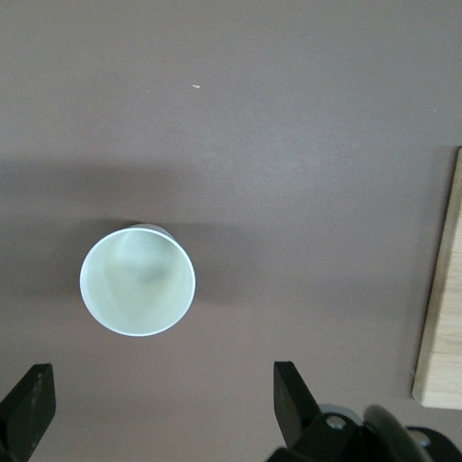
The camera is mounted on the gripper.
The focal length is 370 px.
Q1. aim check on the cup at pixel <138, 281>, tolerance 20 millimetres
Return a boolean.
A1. False

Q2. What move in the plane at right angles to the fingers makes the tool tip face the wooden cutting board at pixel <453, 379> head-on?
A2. Approximately 255 millimetres to the right and 94 millimetres down.

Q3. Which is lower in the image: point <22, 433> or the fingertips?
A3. In the image, point <22, 433> appears lower than the fingertips.

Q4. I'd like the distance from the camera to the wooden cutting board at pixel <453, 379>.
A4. Somewhere near 336 millimetres.

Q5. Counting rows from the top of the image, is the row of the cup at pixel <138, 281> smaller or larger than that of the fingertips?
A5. The row number is smaller for the cup at pixel <138, 281>.

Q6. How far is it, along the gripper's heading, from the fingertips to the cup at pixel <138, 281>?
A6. It's 164 millimetres.

